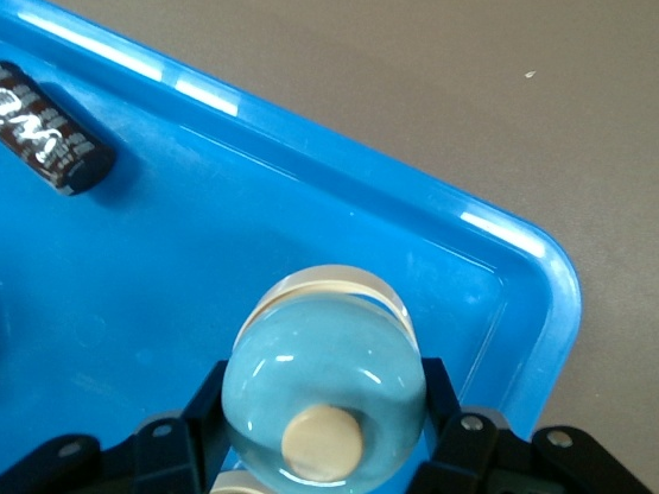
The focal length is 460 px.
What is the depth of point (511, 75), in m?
0.216
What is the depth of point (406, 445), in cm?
11.9
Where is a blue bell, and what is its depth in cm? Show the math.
Pixel: (334, 350)
Edges: (223, 379), (425, 379)
Span in pixels = 425 - 223 = 202 px
Actual span ≈ 5.4 cm
Distance = focal length * actual span / span in pixels = 460 * 5.4 / 202 = 12.3 cm
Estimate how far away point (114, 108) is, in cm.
22.1
